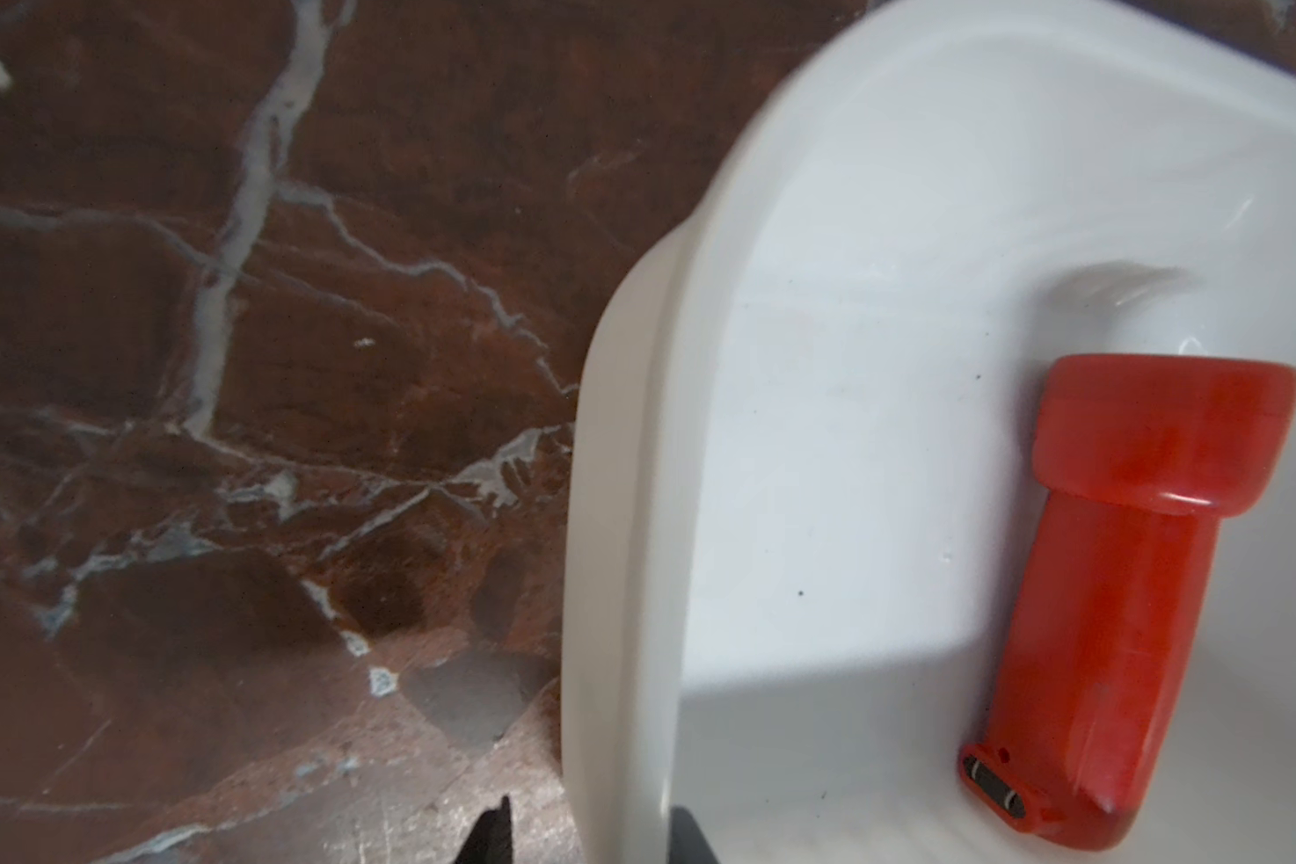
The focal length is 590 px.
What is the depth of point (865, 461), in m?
0.15
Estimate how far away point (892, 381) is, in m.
0.15
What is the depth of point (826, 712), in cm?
15.9
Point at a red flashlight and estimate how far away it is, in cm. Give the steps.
Location: (1160, 435)
Endpoints: (1049, 838), (1181, 356)
Size in the image = √((1181 − 1049)² + (838 − 356)²) = 500 px
Physical size ≈ 11.8 cm
Depth = focal length × physical size ÷ size in the image = 590 × 11.8 ÷ 500 = 13.9 cm
